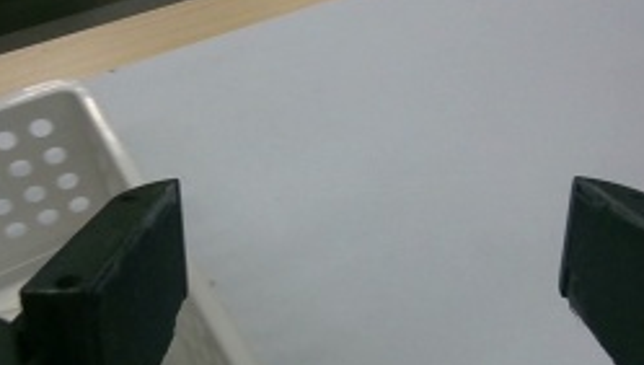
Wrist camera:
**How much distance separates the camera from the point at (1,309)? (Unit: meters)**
Somewhere near 0.258 m.

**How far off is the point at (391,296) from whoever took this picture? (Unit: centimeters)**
Somewhere near 26.0 cm.

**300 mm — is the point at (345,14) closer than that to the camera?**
No.

